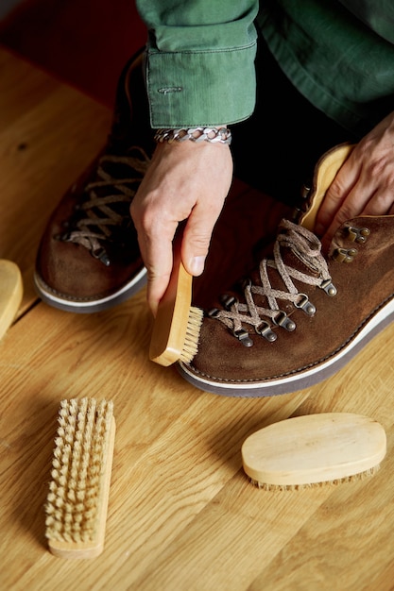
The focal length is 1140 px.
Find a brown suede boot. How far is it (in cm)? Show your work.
Pixel: (100, 214)
Edge pixels: (72, 311), (142, 54)
Apparent size = sqrt((142 - 72)^2 + (311 - 54)^2) = 266 px
Real size: about 27.4 cm
Depth = focal length * real size / apparent size = 1140 * 27.4 / 266 = 117.4 cm
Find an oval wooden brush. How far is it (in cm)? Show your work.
Pixel: (314, 450)
Edge pixels: (242, 460), (385, 439)
Apparent size = sqrt((385 - 242)^2 + (460 - 439)^2) = 145 px
Real size: about 12.9 cm
Depth = focal length * real size / apparent size = 1140 * 12.9 / 145 = 101.4 cm
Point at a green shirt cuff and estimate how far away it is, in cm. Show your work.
Pixel: (200, 87)
Edge pixels: (147, 92), (255, 80)
Apparent size = sqrt((255 - 147)^2 + (92 - 80)^2) = 109 px
Real size: about 9.8 cm
Depth = focal length * real size / apparent size = 1140 * 9.8 / 109 = 102.5 cm
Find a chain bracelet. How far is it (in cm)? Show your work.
Pixel: (195, 135)
Edge pixels: (155, 135), (231, 135)
Apparent size = 231 - 155 = 76 px
Real size: about 6.9 cm
Depth = focal length * real size / apparent size = 1140 * 6.9 / 76 = 103.5 cm
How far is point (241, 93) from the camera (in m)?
1.05
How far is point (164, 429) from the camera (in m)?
1.08
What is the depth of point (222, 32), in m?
1.01
